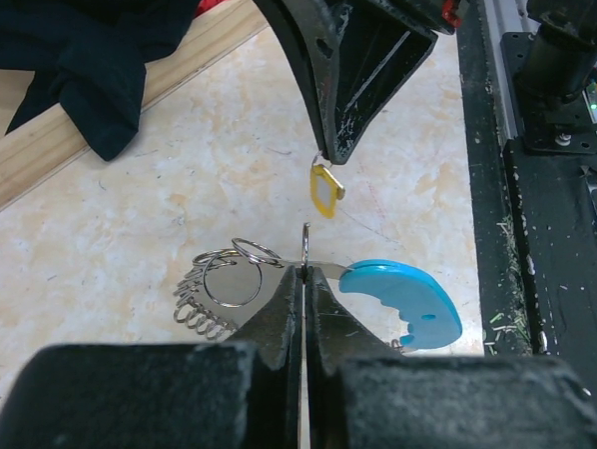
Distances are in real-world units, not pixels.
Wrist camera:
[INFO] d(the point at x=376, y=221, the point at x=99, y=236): 10.0in
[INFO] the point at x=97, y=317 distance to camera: 12.5in
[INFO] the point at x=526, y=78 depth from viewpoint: 16.0in
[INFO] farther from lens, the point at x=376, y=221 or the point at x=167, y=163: the point at x=167, y=163
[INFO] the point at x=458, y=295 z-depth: 12.1in
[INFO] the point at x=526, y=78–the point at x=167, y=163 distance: 15.3in
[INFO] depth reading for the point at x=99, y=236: 14.2in
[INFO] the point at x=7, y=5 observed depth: 14.8in
